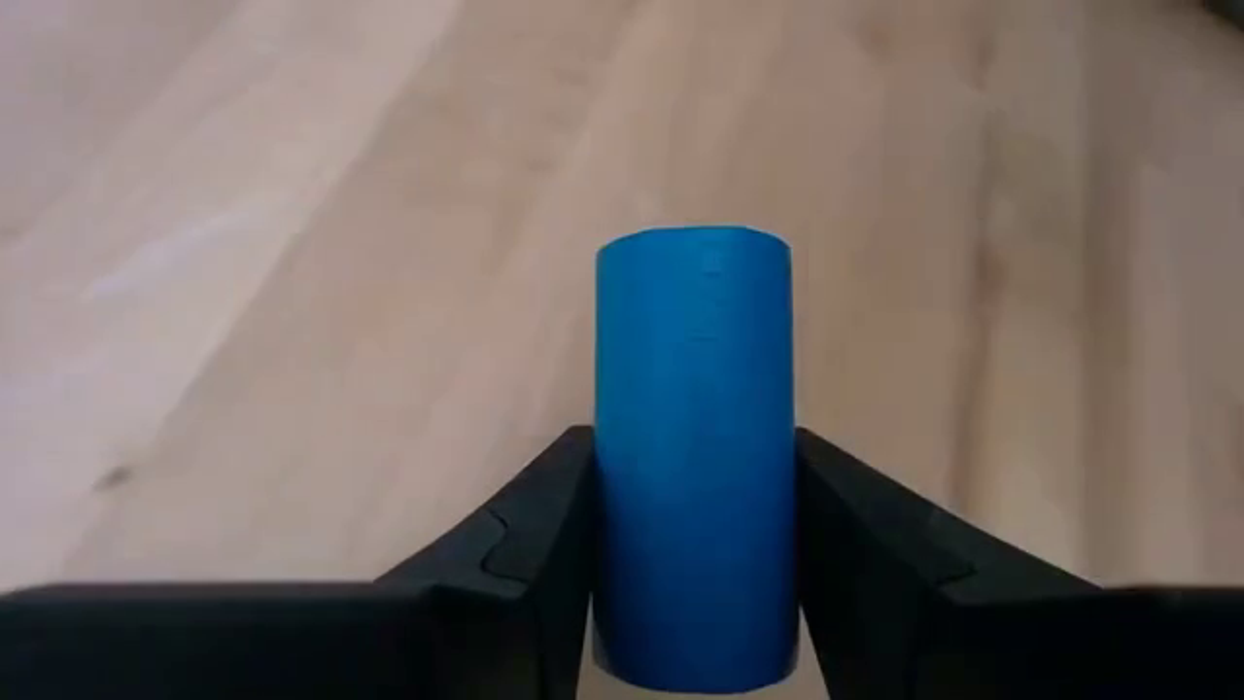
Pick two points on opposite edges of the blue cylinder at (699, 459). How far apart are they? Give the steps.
Actual size ≈ 2.8 cm
Edge pixels: (597, 459), (794, 459)
Size in the image = 794 - 597 = 197 px
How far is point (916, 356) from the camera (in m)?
0.19
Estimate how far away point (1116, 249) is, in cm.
24.3
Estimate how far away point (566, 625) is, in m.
0.08
